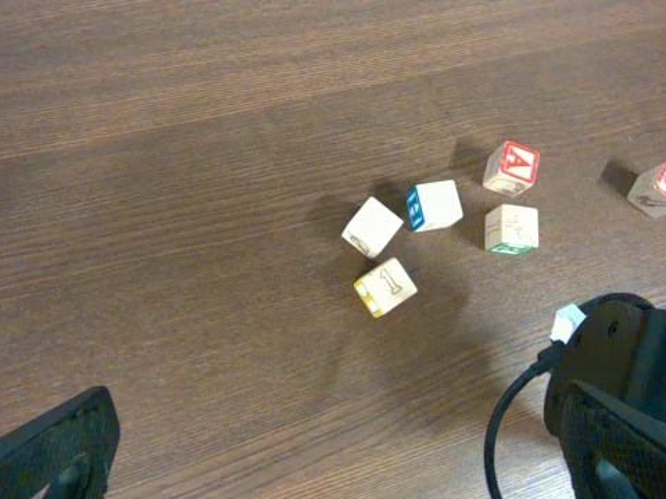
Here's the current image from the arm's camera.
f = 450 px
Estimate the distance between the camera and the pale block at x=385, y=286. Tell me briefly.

Maybe 31.5 cm.

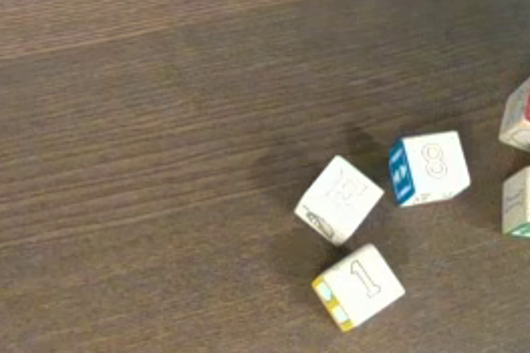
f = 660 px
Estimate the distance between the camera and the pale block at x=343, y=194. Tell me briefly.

Maybe 32.6 cm.

